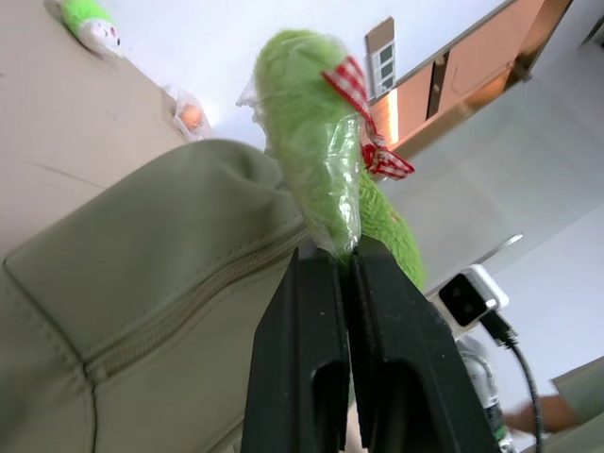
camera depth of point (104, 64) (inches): 22
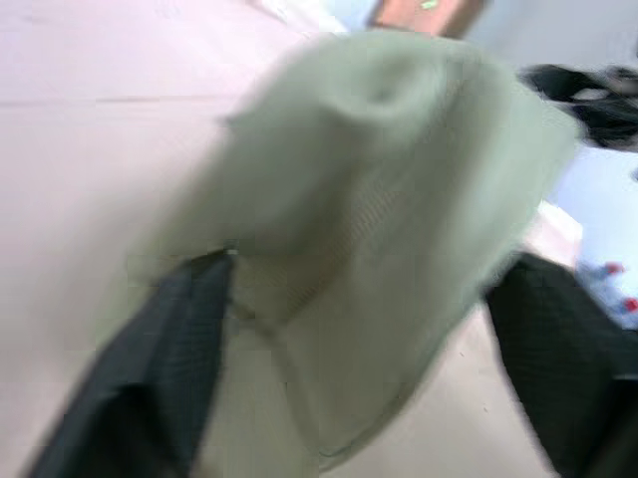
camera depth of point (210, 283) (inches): 3
